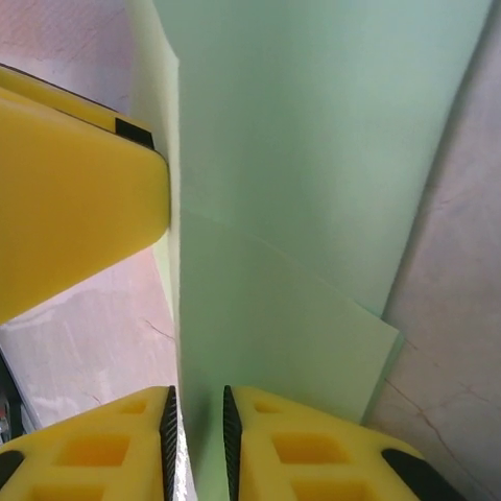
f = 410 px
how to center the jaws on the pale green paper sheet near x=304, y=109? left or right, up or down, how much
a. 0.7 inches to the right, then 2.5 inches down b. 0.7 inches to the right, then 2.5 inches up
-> b
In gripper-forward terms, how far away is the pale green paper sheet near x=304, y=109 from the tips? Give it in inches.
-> 0.4 inches
